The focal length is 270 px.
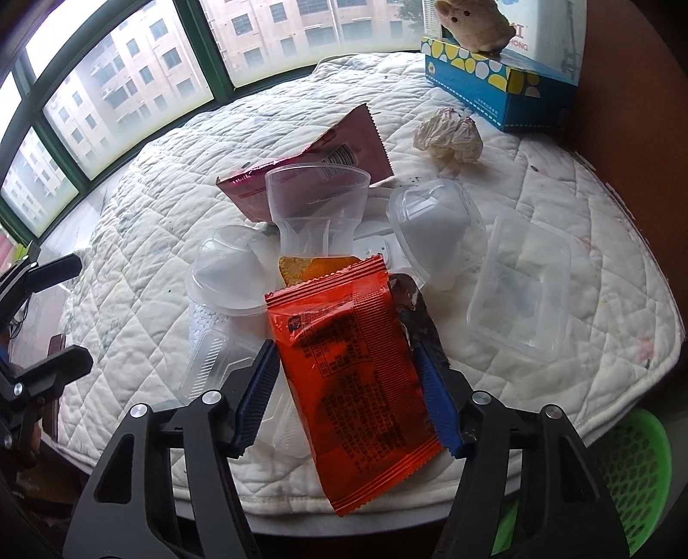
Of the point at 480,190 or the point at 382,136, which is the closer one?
the point at 480,190

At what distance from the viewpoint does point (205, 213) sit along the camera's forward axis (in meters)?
0.259

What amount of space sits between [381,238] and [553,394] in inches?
6.24

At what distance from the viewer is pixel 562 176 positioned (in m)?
0.195

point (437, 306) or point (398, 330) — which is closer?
point (398, 330)

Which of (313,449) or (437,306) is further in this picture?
(437,306)

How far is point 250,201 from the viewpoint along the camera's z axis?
0.186m

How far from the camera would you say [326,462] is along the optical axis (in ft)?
0.313

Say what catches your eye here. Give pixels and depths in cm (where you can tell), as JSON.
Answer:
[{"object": "green mesh plastic basket", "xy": [636, 473]}, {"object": "orange foil snack wrapper", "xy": [352, 370], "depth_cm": 10.8}, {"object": "maroon foil packet", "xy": [339, 151], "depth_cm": 17.0}, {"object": "crumpled white tissue ball", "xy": [449, 138], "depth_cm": 19.3}, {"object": "clear rectangular plastic tray", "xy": [520, 293]}]

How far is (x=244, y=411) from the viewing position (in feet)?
0.239

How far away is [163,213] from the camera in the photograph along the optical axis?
28.4cm

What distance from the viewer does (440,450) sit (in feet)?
0.367

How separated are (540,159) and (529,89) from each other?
0.085 m

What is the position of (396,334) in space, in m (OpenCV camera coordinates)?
(0.022, 0.025, 0.112)

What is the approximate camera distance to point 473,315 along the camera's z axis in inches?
5.87

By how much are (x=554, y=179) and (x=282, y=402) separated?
30.9cm

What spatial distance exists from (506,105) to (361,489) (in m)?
0.358

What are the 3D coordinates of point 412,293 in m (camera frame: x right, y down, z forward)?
(0.033, 0.007, 0.128)
